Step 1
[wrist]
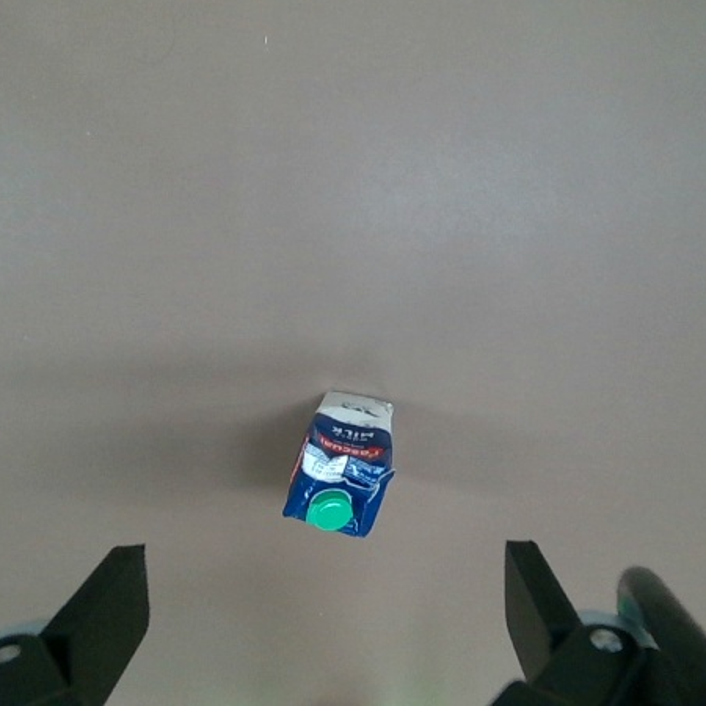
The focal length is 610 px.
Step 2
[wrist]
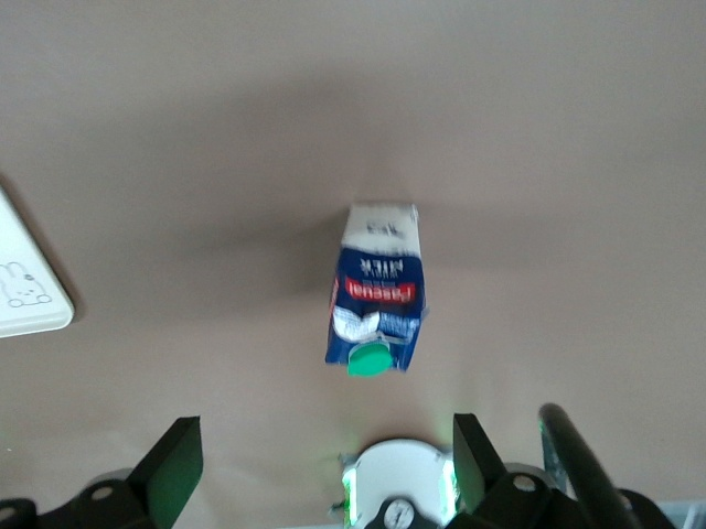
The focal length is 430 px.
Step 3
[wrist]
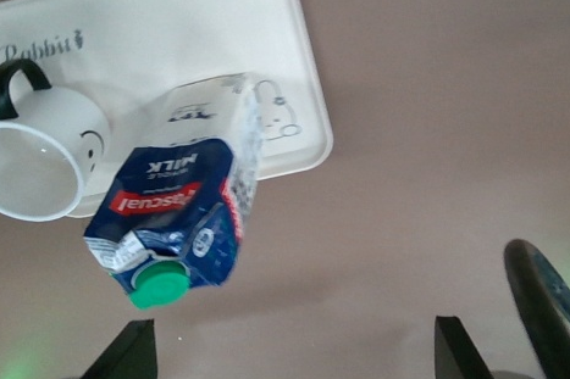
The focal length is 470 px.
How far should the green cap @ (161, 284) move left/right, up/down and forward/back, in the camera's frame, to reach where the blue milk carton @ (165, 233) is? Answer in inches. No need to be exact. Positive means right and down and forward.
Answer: (+0, -1, +0)
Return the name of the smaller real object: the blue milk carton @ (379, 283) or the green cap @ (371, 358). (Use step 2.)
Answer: green cap
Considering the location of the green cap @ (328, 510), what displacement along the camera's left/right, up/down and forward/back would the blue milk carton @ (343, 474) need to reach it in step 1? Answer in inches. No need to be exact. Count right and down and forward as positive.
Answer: (+0, +1, +0)
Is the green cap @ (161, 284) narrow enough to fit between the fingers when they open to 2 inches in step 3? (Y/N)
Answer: Y
